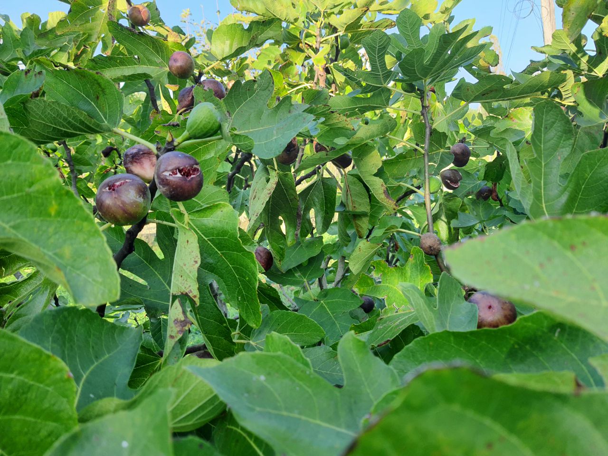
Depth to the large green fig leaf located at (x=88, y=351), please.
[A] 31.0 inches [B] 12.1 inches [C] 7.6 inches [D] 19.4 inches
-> D
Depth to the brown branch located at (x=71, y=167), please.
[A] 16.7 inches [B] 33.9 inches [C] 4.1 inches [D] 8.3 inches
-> B
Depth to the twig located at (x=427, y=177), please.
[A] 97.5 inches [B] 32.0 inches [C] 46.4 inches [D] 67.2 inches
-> B
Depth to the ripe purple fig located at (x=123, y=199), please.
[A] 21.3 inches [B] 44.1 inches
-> A
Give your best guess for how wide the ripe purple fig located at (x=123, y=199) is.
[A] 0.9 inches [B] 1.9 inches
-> B
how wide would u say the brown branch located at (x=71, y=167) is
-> 0.4 inches
